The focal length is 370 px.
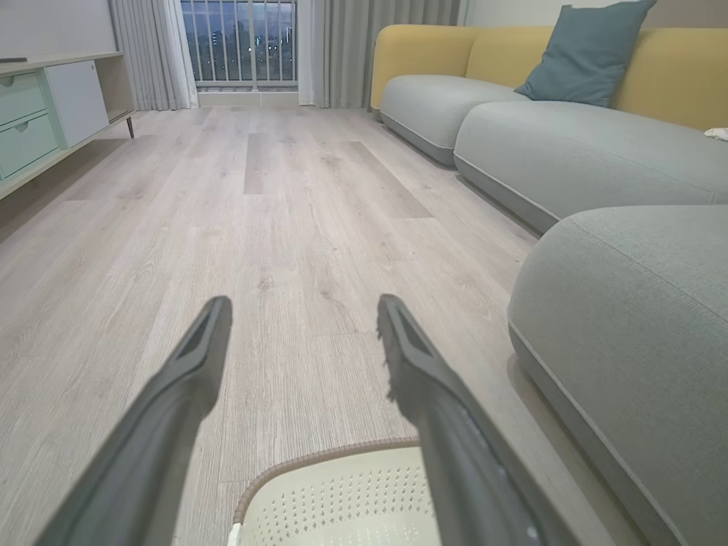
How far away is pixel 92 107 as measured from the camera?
5.069 feet

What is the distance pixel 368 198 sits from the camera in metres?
1.562

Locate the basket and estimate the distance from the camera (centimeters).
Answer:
(332, 497), 47.1 centimeters

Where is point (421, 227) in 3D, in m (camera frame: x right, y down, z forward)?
(0.198, -0.165, 1.358)

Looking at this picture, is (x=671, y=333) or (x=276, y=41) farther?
(x=276, y=41)

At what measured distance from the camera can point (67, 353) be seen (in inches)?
27.84

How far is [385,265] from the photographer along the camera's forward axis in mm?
1115

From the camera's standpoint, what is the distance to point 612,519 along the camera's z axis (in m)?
0.561

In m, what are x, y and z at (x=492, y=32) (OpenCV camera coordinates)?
(0.843, -1.583, 2.489)

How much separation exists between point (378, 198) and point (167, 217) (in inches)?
32.82

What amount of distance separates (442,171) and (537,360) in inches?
56.67

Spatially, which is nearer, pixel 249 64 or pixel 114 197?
pixel 114 197

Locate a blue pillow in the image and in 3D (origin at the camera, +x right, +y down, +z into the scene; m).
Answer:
(582, 52), at (0.934, -0.945, 1.652)

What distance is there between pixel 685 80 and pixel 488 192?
2.500 feet

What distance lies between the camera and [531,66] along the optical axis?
210.9cm

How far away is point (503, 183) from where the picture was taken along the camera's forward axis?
1.472 meters

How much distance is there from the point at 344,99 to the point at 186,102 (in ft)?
4.863

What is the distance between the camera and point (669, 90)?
57.19 inches

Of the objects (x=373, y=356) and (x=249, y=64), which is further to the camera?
(x=249, y=64)
